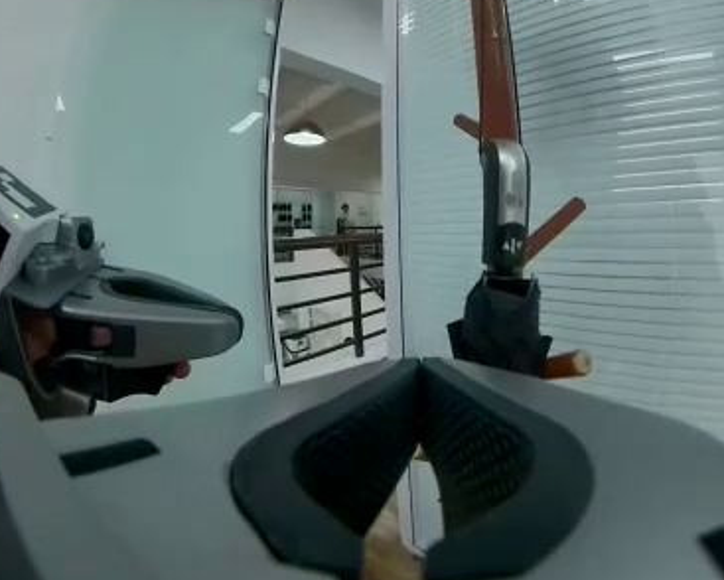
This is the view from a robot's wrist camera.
Which of the spot at pixel <543, 216> or the spot at pixel <192, 259> is the shorter distance from the camera? Tell me briefly.
Closer: the spot at pixel <543, 216>
Please determine whether the spot at pixel <314, 261> is closer to the camera than the spot at pixel <223, 235>.
No.
Depth estimate for the spot at pixel <312, 131>, please. Roughly is fine. Answer in a sentence.
It's roughly 3.4m from the lens.
